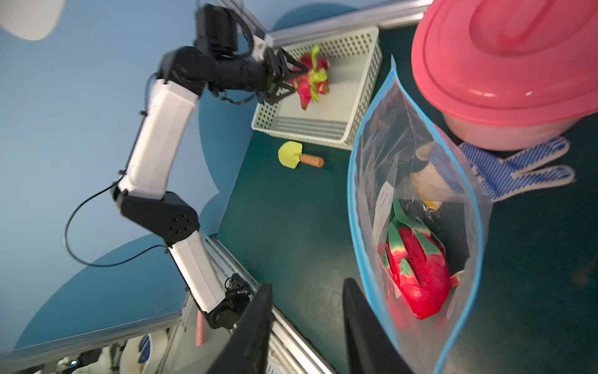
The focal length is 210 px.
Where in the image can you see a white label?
(383, 207)

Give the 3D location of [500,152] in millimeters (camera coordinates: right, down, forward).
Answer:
(333, -41, 344)

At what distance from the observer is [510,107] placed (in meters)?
0.210

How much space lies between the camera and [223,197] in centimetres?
80.6

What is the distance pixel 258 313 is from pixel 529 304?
1.365 ft

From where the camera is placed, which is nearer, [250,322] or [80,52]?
[250,322]

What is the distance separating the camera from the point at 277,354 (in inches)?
20.24

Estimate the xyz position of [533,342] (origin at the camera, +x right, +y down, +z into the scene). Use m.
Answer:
(0.316, 0.205, 0.282)

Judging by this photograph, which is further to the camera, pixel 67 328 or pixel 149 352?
pixel 149 352

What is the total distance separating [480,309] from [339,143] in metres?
0.346

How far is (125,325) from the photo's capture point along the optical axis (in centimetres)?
66.5

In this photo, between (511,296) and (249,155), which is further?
(249,155)

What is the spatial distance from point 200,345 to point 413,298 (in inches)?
28.38

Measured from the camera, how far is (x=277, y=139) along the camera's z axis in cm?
69.3

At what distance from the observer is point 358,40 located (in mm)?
513

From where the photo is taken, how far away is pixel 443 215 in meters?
0.374

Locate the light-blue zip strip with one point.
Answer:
[350,194]

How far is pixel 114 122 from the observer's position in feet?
1.774

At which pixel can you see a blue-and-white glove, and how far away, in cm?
(517, 161), 32.1 cm

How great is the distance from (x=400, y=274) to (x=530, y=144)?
0.260 meters
